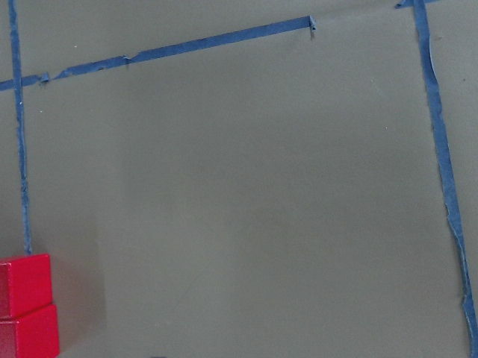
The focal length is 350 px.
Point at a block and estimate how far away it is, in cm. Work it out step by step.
Location: (25, 276)
Edges: (23, 257), (26, 312)
Apparent size = sqrt((26 - 23)**2 + (312 - 257)**2) = 55 px
True size ~ 5.0 cm
Depth = focal length * true size / apparent size = 350 * 5.0 / 55 = 31.8 cm
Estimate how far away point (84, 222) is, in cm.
34.3
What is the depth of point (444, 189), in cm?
28.4
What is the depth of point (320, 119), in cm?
30.6
